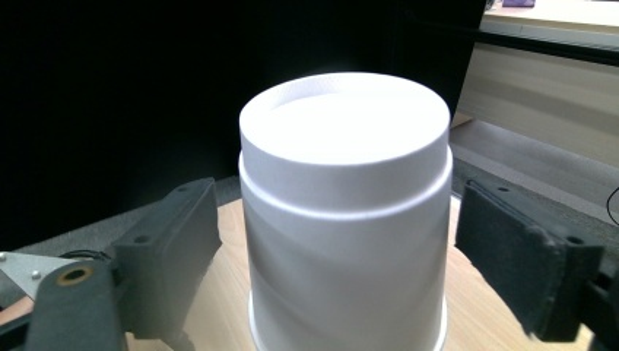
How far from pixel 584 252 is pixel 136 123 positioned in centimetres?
121.1

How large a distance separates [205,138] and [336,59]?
0.577 metres

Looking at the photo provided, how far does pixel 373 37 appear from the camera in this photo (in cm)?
119.4

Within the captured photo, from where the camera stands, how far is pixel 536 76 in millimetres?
1422

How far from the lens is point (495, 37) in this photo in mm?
1134

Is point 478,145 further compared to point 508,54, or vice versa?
point 478,145

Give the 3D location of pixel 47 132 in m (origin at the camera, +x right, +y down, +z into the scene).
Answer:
(-0.816, -0.137, 0.984)

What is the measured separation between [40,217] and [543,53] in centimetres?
184.7

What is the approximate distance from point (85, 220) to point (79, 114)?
454 mm

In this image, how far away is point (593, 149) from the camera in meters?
1.336

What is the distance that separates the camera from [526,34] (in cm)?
130.6

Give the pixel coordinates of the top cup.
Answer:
(343, 220)

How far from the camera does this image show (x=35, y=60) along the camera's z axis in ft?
2.889

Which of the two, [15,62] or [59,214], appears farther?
[59,214]

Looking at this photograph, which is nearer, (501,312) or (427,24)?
(501,312)

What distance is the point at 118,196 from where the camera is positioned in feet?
3.964

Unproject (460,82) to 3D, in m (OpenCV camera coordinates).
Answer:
(0.740, -0.454, 1.530)

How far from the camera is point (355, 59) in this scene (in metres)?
1.223
